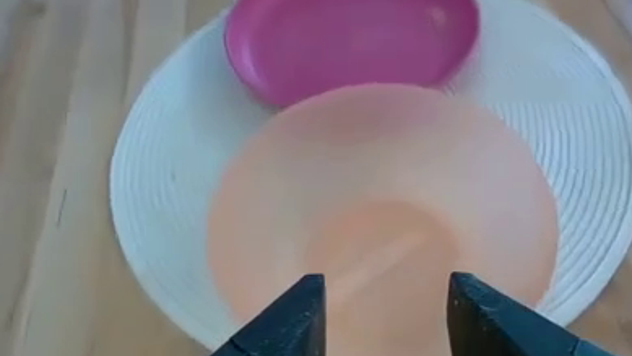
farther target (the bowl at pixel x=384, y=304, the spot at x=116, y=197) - The spot at x=116, y=197.
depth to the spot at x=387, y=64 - 41.5 cm.
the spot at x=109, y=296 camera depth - 33.5 cm.
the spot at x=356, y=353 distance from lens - 28.6 cm.
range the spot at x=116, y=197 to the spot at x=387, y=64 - 22.3 cm.
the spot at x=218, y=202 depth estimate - 28.1 cm.
